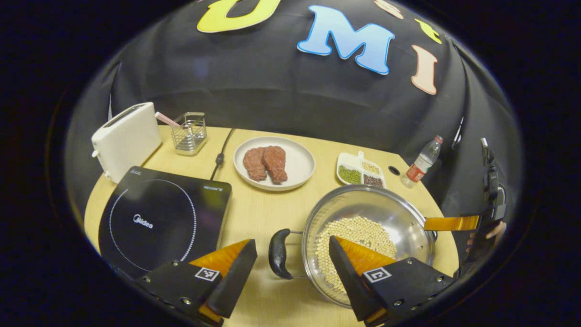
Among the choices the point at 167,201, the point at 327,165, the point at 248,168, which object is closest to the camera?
the point at 167,201

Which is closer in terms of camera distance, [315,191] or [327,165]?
[315,191]

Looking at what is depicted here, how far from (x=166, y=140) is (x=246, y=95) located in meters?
0.363

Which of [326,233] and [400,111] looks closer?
[326,233]

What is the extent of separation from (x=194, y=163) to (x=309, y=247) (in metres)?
0.367

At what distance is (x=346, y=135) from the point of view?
63.2 centimetres

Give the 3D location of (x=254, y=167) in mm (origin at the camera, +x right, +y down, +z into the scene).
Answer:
(-89, 10, 368)

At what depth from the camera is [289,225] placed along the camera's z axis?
0.273 metres

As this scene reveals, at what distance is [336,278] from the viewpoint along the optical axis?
0.562ft

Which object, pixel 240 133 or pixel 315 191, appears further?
pixel 240 133

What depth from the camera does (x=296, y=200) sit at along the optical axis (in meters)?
0.329

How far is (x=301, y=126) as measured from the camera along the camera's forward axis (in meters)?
0.598

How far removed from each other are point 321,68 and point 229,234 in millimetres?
609

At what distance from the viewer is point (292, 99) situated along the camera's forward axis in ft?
1.707

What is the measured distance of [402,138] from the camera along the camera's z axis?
0.644 m

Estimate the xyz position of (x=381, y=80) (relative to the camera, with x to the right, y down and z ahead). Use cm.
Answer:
(37.5, -39.4, 45.7)

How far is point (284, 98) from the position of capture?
516 millimetres

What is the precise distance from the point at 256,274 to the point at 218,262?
138mm

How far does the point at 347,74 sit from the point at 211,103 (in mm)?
535

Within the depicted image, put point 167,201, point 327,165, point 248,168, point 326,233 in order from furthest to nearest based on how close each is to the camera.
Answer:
point 327,165
point 248,168
point 326,233
point 167,201

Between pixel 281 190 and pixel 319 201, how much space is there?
0.356 feet

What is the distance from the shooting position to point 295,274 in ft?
0.614

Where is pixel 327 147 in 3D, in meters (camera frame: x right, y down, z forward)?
(0.143, -0.072, 0.577)
